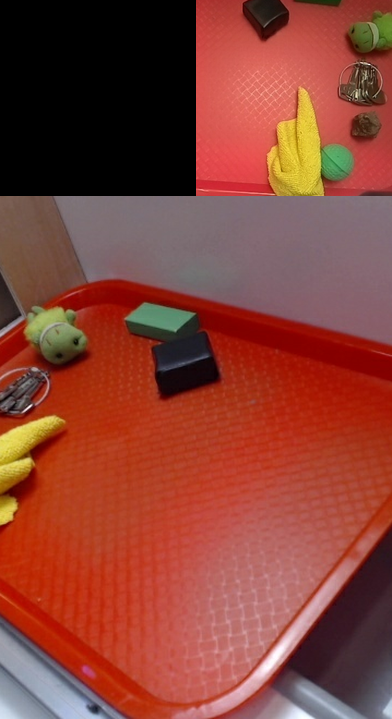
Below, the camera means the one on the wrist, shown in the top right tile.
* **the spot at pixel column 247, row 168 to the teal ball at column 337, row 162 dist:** 0.11 metres.
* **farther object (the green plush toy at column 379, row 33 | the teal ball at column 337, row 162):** The green plush toy.
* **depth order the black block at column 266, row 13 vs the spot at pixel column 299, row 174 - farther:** The black block at column 266, row 13.
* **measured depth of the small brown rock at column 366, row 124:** 0.32 metres.
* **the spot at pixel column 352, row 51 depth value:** 0.36 metres.
